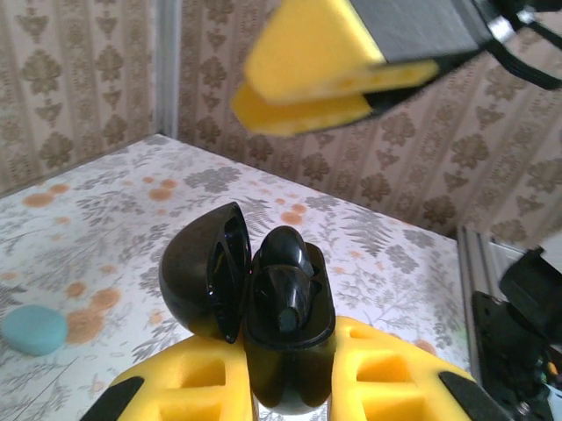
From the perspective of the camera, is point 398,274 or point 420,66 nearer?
point 420,66

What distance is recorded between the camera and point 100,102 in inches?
26.64

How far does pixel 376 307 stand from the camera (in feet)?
1.58

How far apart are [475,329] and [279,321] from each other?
1.683ft

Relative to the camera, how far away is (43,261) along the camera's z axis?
0.43 metres

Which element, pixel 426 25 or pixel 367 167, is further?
pixel 367 167

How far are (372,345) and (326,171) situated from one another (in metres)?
0.72

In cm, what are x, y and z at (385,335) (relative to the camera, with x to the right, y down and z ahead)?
(2.2, 2.7, 7.5)

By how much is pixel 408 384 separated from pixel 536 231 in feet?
2.55

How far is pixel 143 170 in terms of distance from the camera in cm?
66.5

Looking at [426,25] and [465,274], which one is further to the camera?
[465,274]

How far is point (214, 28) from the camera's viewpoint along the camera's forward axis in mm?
723

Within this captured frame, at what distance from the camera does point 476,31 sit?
0.360 feet

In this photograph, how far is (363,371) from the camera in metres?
0.07

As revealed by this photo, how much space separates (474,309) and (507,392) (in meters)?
0.13

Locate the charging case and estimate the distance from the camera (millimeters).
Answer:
(285, 329), 66 millimeters

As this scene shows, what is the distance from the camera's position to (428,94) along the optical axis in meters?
0.63

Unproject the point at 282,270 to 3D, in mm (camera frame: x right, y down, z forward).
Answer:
(0, 13, 72)
